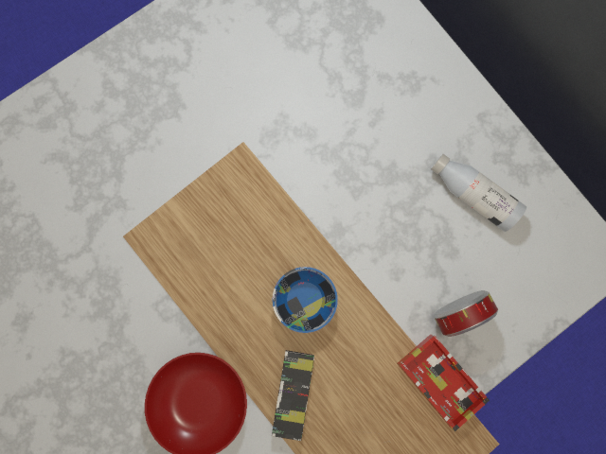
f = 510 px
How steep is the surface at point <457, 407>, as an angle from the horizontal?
0°
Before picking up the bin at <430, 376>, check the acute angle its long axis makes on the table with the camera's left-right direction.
51°
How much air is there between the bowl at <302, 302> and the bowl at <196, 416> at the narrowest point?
9.4 cm
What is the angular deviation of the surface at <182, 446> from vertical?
39°
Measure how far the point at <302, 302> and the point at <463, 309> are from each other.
23.1 cm
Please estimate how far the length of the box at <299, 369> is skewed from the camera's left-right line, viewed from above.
81°
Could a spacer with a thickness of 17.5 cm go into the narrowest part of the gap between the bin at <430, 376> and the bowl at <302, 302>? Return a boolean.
false
